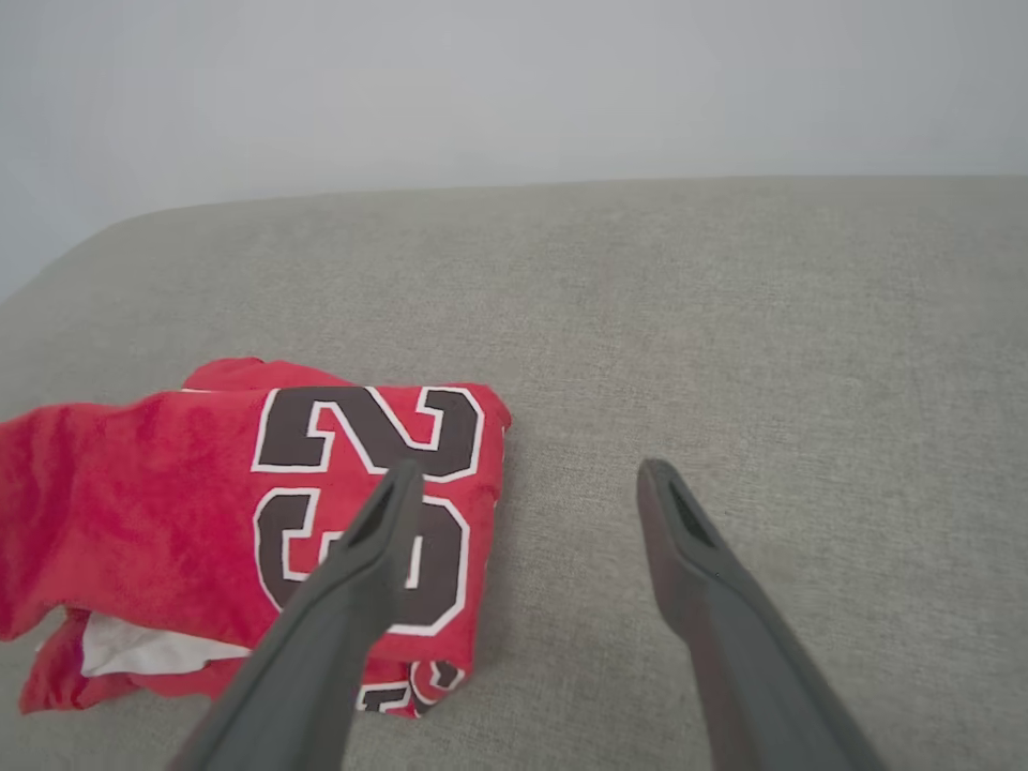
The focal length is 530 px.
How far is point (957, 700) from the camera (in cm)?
15.2
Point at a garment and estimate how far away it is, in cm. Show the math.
Pixel: (150, 515)
Edges: (169, 693), (172, 390)
Span in the image = √((172 − 169)² + (693 − 390)²) = 303 px
Actual span ≈ 11.5 cm
Depth = focal length × actual span ÷ span in the image = 530 × 11.5 ÷ 303 = 20.1 cm
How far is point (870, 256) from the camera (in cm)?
28.1
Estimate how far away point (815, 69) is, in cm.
44.2
